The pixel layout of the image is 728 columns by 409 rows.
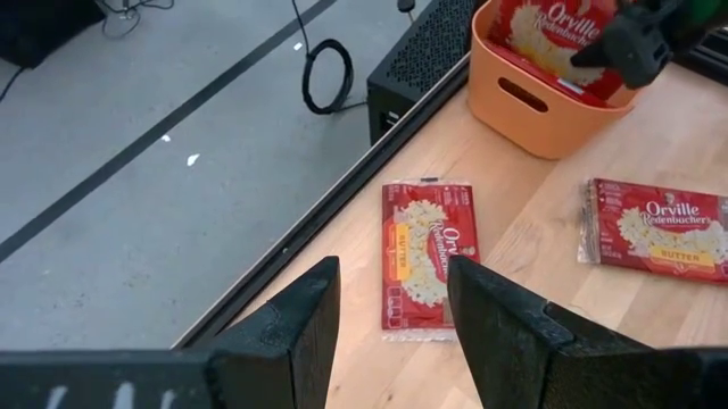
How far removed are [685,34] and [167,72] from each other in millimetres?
1870

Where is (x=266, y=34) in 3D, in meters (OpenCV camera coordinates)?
(-0.475, -0.825, 1.740)

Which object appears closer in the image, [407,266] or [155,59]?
[407,266]

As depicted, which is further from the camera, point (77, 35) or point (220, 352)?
point (77, 35)

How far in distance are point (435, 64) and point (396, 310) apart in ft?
2.251

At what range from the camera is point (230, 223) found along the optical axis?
1353 millimetres

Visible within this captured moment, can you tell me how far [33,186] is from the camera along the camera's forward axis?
1.453 meters

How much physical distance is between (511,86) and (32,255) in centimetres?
169.8

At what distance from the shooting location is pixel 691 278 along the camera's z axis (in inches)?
14.75

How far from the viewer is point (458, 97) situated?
491 millimetres

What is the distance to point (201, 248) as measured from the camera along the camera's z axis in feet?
4.332

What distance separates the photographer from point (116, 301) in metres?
1.256

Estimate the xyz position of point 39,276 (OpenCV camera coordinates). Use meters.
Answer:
(-1.169, 0.245, 1.300)

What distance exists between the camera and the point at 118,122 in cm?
156.7

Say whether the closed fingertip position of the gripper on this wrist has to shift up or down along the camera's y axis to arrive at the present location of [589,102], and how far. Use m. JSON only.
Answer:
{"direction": "up", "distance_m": 0.123}

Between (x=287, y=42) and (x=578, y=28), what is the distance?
1.586 meters

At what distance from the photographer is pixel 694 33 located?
0.288 m

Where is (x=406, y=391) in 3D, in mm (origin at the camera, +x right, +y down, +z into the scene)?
(38, 174, 348)

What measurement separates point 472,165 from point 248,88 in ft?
4.621

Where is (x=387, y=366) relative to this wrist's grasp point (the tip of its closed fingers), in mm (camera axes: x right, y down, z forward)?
(10, 135, 248)

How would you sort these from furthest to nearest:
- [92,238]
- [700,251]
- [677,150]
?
[92,238]
[677,150]
[700,251]

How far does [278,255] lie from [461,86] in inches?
12.74

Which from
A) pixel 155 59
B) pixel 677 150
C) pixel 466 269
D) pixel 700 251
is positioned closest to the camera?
pixel 466 269

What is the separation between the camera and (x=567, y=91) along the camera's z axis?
1.194 ft

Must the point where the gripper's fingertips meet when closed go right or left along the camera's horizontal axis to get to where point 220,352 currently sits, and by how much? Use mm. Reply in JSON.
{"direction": "left", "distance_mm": 24}

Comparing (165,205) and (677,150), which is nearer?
(677,150)

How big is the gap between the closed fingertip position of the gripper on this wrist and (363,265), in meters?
0.294
